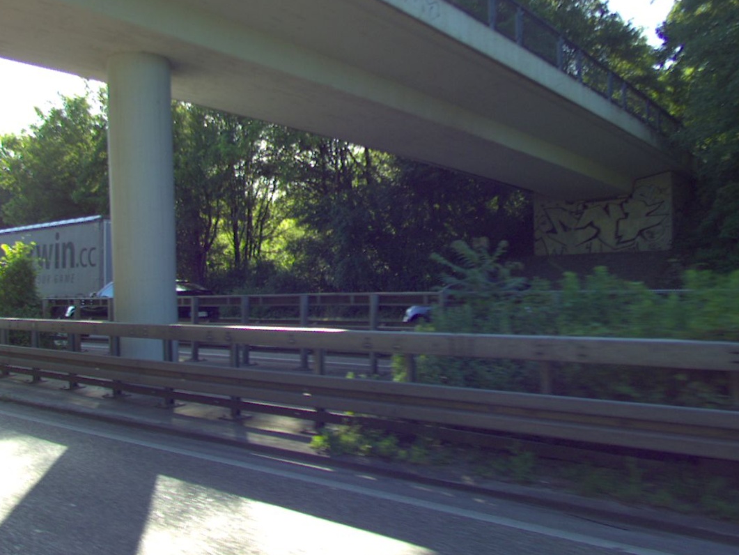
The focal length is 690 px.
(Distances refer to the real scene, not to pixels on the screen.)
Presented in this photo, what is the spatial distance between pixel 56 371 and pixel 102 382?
0.78 m

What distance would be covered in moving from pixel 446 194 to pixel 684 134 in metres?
7.78

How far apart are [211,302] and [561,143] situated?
13240mm

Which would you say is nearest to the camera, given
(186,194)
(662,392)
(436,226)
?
(662,392)

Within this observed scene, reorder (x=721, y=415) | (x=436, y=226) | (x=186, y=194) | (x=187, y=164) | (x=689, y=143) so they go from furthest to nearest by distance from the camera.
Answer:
(x=186, y=194)
(x=187, y=164)
(x=436, y=226)
(x=689, y=143)
(x=721, y=415)

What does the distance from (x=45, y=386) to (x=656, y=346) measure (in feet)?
30.7

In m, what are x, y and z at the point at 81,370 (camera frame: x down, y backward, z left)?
(1.26, -9.36, 4.03)

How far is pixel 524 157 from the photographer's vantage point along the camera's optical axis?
2053cm

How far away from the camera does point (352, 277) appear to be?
2688 centimetres

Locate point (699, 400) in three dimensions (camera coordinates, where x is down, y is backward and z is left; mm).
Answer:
(811, -4894, -2210)

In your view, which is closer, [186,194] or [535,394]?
[535,394]

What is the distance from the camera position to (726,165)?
24.2m

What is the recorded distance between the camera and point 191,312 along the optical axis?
1231 cm

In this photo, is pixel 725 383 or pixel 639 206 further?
pixel 639 206

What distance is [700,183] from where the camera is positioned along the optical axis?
29381mm

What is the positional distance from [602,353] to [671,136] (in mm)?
22570

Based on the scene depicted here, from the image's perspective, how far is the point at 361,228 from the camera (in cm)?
2728

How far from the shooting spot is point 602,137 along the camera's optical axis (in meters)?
21.5

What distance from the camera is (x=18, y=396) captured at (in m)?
10.0

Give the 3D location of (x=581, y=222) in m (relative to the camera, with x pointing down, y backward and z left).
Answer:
(-2.15, -28.80, -8.39)

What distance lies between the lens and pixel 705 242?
81.6 feet

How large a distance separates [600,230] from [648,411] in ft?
81.0

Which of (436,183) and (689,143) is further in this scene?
(436,183)
